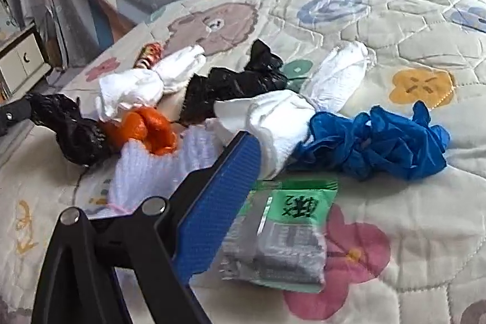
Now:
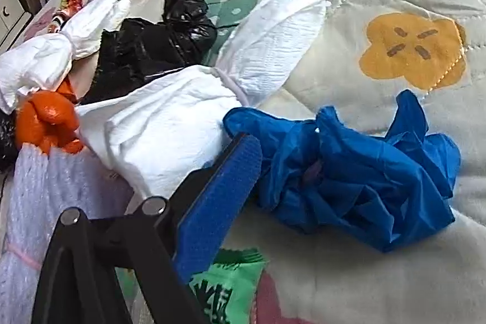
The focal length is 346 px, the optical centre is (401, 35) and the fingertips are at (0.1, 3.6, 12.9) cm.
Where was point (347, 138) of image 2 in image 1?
[388, 116]
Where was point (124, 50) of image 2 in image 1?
[216, 87]
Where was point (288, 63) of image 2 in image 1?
[346, 95]
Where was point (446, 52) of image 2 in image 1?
[442, 89]
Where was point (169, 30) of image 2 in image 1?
[257, 75]
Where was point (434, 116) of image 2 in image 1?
[435, 120]
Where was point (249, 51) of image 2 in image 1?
[322, 85]
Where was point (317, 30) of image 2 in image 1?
[361, 78]
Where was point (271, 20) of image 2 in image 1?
[335, 68]
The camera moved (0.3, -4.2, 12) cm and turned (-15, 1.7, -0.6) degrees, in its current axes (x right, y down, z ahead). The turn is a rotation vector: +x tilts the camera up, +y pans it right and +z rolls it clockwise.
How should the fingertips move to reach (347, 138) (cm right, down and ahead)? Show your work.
In image 1: (388, 116)
Lens distortion: small
Without the rotation = (388, 116) rotated by (15, -1.7, 0.6) degrees = (378, 24)
Parallax in y = 24 − 138 = -114 px
Pixels from centre = 24 − 35 = -11 px
Depth = (focal length × move down − pixels from centre × move ahead) / parallax = (346 × (-4.2) − (-11) × 12) / (-114) = (-1453.2 − (-132)) / (-114) = -1321.2 / (-114) = 11.6 cm
Right of the camera ≈ -1.9 cm
Down from the camera ≈ 3.6 cm
Offset = (right, down, depth) − fingertips = (-1.9, 3.6, 11.6) − (0.1, 3.6, 12.9) = (-2.0, 0.0, -1.3) cm
Would the fingertips close on that exact spot? maybe
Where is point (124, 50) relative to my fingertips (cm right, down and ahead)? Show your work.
In image 1: (216, 87)
Lens distortion: too large to triangulate
Depth ≈ 19.1 cm
Right of the camera ≈ -20.2 cm
Down from the camera ≈ 1.1 cm
Offset = (right, down, depth) − fingertips = (-20.2, 1.1, 19.1) − (0.1, 3.6, 12.9) = (-20.3, -2.5, 6.2) cm
Would the fingertips close on that exact spot? no
